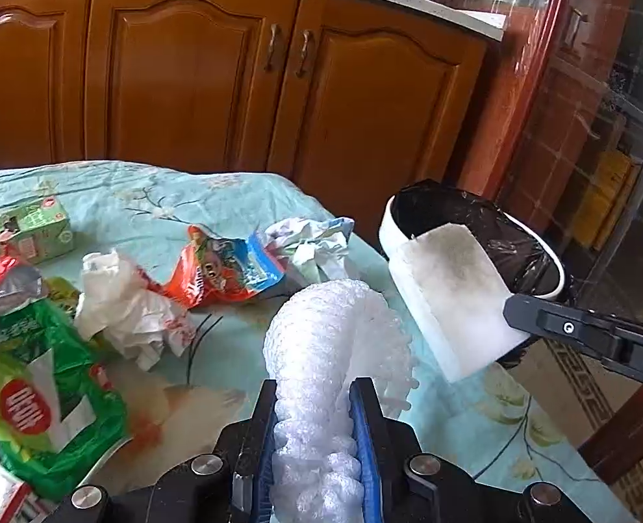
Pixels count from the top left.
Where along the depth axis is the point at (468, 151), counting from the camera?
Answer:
104.3 cm
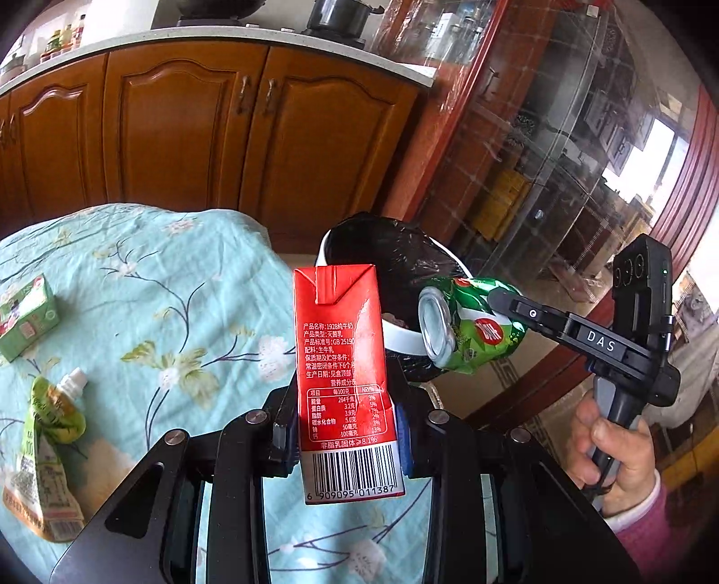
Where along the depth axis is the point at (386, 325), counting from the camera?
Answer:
24.4 cm
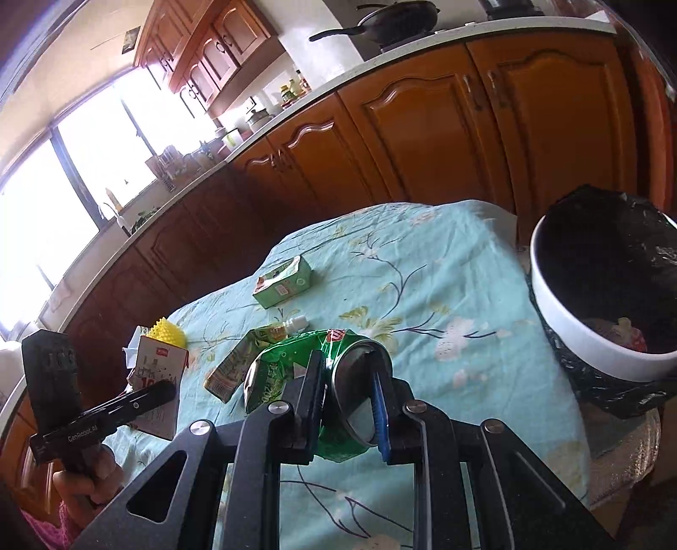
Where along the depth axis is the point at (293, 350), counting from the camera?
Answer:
13.4 cm
